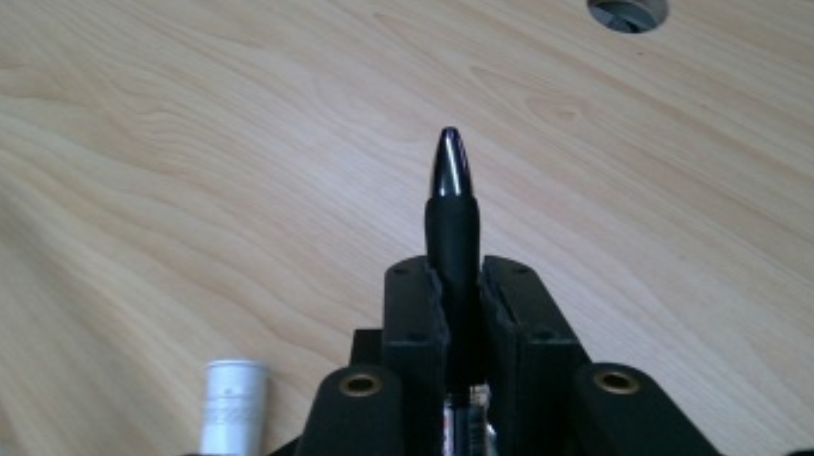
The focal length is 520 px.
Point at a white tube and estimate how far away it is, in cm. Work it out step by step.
Pixel: (235, 376)
Endpoints: (206, 410), (263, 416)
Size in the image = sqrt((263 - 206)^2 + (416 - 410)^2) = 57 px
Real size ≈ 2.2 cm
Distance = focal length * real size / size in the image = 520 * 2.2 / 57 = 20.1 cm
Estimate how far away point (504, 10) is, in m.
0.324
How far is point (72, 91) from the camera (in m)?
0.308
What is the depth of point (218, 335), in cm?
24.2
